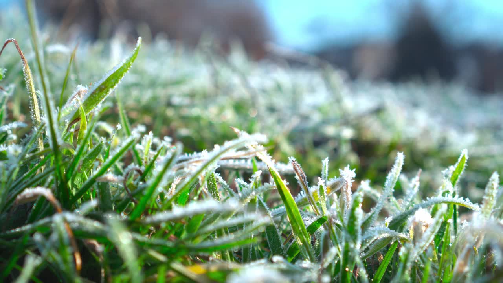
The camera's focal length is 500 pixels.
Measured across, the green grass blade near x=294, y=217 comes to 4 mm.
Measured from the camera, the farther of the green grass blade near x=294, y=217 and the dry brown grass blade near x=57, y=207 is the green grass blade.
